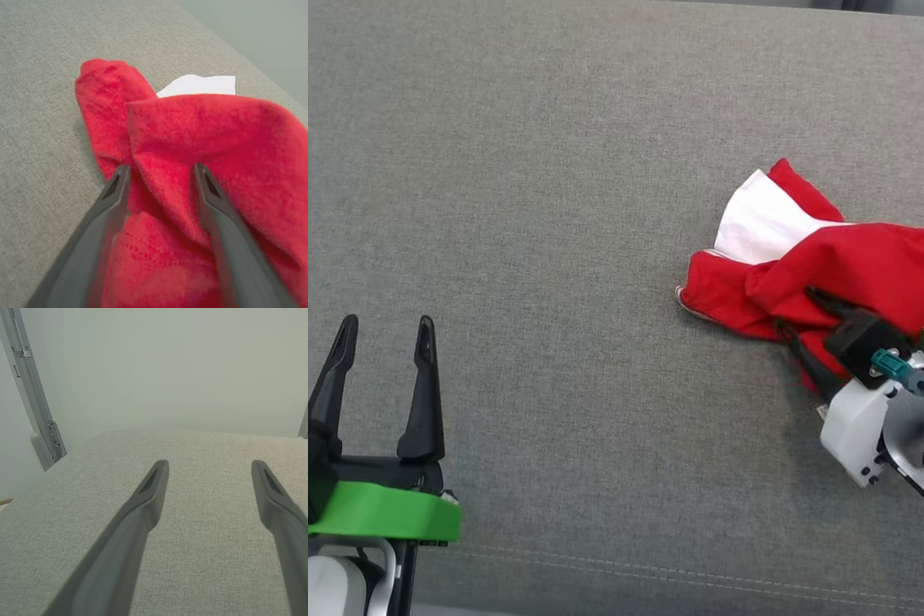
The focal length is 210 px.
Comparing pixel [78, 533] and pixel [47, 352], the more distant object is pixel [47, 352].
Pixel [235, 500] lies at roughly 10.6 inches from the camera.
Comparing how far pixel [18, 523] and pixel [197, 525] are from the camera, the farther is pixel [18, 523].
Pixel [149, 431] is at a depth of 19.6 inches.
